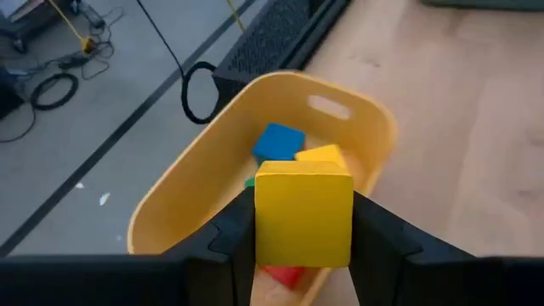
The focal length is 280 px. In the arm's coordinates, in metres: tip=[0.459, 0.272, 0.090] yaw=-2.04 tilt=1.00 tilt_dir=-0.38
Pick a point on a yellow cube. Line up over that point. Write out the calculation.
Yellow cube: at (303, 215)
Where the gripper would land: (299, 203)
Gap right in the picture ≈ 0.002 m
Gap up in the picture ≈ -0.015 m
Picture right, in the arm's axes = (cos(yaw), sin(yaw)) = (cos(-2.04), sin(-2.04)) = (-0.452, -0.892)
Picture up, in the arm's axes = (-sin(yaw), cos(yaw)) = (0.892, -0.452)
Move = gap right · picture right + gap up · picture up = 0.002 · (-0.452, -0.892) + (-0.015) · (0.892, -0.452) = (-0.014, 0.005) m
New position = tip + move = (0.459, 0.272) + (-0.014, 0.005) = (0.445, 0.277) m
Length of the move = √((-0.014)² + 0.005²) = 0.015 m
Lined up before the move (within 0.02 m)? 0.015 < 0.02, so yes
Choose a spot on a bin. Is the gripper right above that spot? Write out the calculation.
Bin: at (280, 110)
Where the gripper would land: (299, 203)
Gap right in the picture ≈ -0.012 m
Gap up in the picture ≈ 0.101 m
Picture right, in the arm's axes = (cos(yaw), sin(yaw)) = (cos(-2.04), sin(-2.04)) = (-0.452, -0.892)
Picture up, in the arm's axes = (-sin(yaw), cos(yaw)) = (0.892, -0.452)
Move = gap right · picture right + gap up · picture up = -0.012 · (-0.452, -0.892) + 0.101 · (0.892, -0.452) = (0.096, -0.035) m
New position = tip + move = (0.459, 0.272) + (0.096, -0.035) = (0.555, 0.237) m
Length of the move = √(0.096² + (-0.035)²) = 0.102 m
Lined up (within 0.02 m)? 0.102 ≥ 0.02, so no
